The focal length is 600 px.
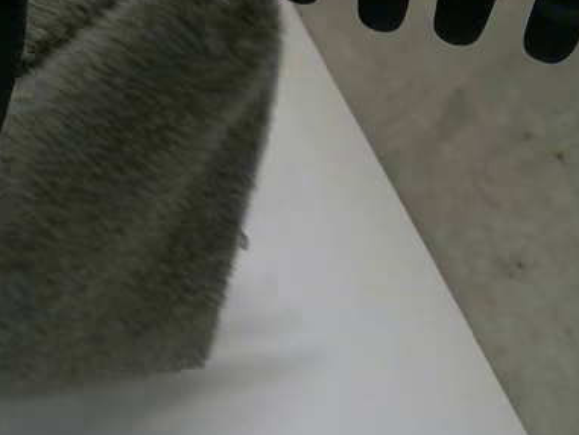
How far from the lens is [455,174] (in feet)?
2.222

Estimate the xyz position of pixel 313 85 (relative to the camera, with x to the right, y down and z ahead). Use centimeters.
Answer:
(2.7, -14.8, 68.7)

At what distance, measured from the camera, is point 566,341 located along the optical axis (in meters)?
0.598

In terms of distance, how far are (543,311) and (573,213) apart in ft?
0.337

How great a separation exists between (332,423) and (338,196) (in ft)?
0.806

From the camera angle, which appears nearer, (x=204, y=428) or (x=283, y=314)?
(x=204, y=428)

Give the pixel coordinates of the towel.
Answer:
(98,219)

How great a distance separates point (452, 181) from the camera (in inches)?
26.68

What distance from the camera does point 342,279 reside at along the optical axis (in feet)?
1.499

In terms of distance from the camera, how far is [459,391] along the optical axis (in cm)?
52.0

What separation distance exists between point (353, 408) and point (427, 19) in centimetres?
50.6

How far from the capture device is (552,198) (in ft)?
2.028

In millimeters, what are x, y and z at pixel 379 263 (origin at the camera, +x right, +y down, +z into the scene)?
(79, 42, 535)

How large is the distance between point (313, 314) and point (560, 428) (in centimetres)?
35.5

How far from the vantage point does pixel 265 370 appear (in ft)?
1.049

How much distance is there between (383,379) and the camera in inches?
16.54

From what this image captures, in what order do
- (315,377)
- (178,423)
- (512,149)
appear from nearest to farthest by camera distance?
(178,423) < (315,377) < (512,149)

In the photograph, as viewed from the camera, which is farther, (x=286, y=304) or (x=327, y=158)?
(x=327, y=158)
